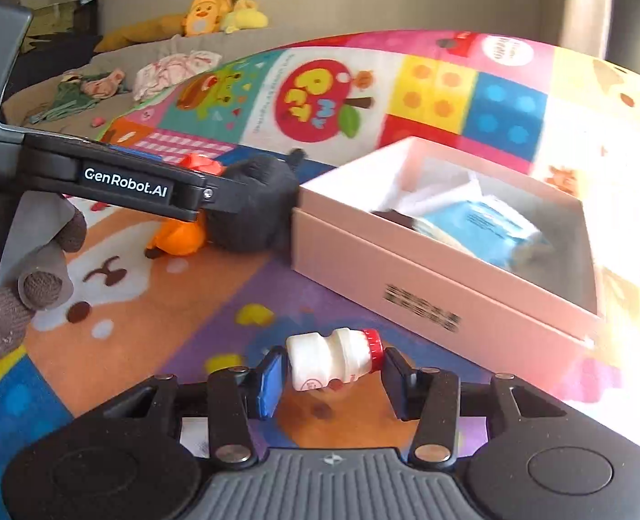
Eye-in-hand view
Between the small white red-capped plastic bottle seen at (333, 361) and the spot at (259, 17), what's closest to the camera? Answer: small white red-capped plastic bottle seen at (333, 361)
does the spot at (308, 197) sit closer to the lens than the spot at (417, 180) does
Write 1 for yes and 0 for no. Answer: 1
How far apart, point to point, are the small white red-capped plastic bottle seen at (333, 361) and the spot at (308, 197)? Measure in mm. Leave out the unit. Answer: 118
